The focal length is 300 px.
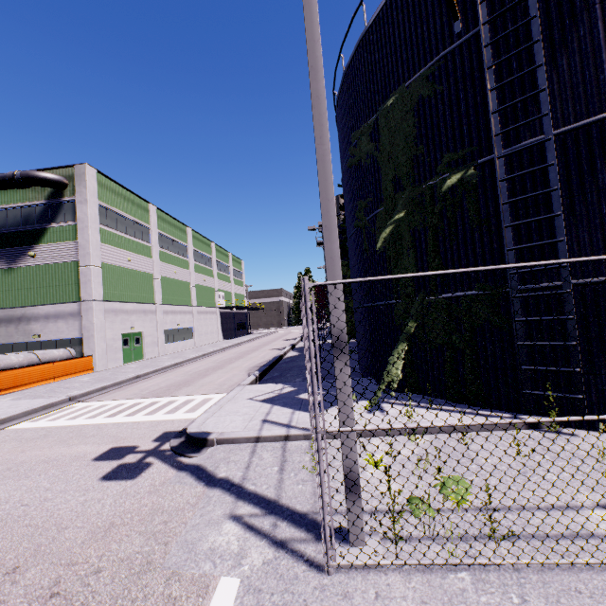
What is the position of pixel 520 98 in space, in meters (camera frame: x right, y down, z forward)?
(4.56, -4.30, 6.35)

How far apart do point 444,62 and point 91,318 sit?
2430cm

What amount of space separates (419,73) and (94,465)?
12.7m

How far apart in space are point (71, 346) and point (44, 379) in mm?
4959

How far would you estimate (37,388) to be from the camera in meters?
16.6

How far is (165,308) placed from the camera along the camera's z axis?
31.3 meters

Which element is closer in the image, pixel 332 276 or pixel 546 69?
pixel 332 276

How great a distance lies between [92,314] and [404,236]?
2211 cm

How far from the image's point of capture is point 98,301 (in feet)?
72.0

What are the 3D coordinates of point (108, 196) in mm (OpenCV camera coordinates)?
(-15613, -8547, 24312)

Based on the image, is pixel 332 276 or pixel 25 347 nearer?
pixel 332 276

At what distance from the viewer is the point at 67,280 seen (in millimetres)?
22016

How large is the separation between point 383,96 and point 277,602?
39.3ft

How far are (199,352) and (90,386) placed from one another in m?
14.8

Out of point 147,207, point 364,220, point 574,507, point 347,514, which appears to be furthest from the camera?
point 147,207

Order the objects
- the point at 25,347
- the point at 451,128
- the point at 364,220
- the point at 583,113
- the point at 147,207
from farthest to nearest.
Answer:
the point at 147,207, the point at 25,347, the point at 364,220, the point at 451,128, the point at 583,113

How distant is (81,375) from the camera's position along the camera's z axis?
66.8 feet

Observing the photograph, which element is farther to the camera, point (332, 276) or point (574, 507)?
point (574, 507)

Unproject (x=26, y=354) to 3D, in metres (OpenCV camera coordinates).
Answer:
(-16.54, 3.09, 18.16)

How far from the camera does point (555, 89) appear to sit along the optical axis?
20.5 ft

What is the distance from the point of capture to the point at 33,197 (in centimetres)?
2248

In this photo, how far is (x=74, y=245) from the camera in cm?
2208

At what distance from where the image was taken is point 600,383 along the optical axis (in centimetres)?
590
